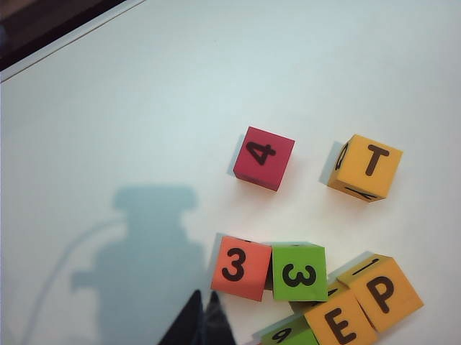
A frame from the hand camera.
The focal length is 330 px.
Could a parallel gripper set to 0.92 in close around the green block at pixel column 298, row 264?
no
The red-orange block at pixel column 242, row 264 is how far from the green block at pixel column 298, row 264?
2.1 in
how wide the red-orange block at pixel column 242, row 264 is?
1.9 in
